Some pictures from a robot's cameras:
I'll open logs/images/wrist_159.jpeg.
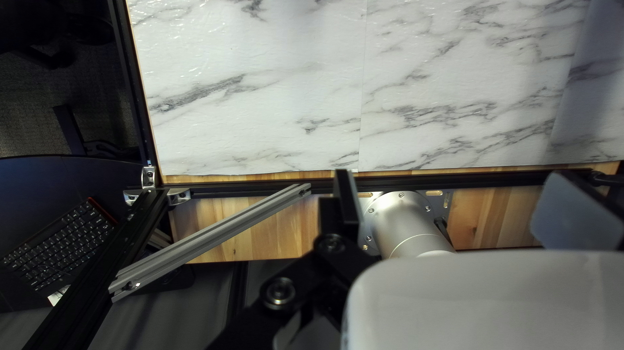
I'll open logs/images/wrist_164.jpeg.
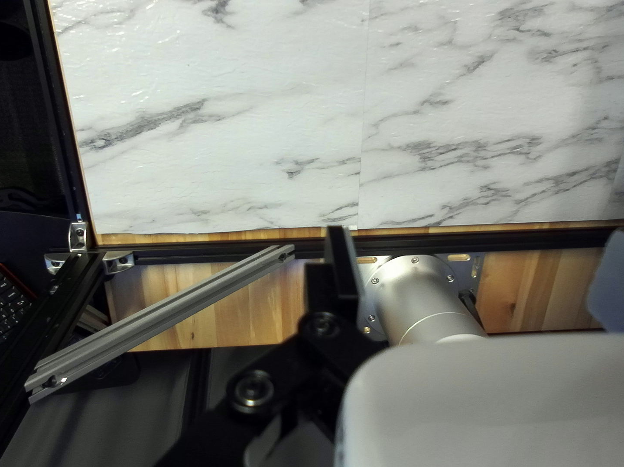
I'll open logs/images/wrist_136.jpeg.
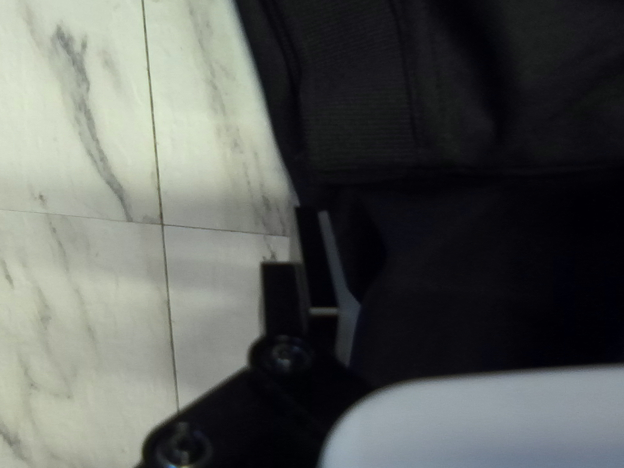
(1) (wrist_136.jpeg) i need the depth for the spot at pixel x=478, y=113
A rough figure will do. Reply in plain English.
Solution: I'd say 0.17 metres.
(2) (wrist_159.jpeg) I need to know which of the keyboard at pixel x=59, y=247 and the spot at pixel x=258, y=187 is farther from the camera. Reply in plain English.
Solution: The farther one is the keyboard at pixel x=59, y=247.
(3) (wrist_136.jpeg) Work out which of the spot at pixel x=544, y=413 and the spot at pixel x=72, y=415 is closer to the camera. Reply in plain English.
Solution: It's the spot at pixel x=544, y=413.
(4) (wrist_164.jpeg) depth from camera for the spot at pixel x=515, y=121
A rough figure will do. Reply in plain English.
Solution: Around 0.52 metres.
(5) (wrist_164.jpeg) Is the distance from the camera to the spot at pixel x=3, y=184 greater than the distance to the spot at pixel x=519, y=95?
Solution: Yes
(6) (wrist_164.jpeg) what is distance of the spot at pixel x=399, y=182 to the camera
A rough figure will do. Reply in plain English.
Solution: Maybe 0.54 metres.
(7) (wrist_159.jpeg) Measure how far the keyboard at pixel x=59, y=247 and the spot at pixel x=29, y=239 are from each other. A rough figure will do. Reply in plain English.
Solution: Approximately 0.06 metres.
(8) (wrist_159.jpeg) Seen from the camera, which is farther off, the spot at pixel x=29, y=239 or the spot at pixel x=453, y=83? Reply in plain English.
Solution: The spot at pixel x=29, y=239 is the more distant one.
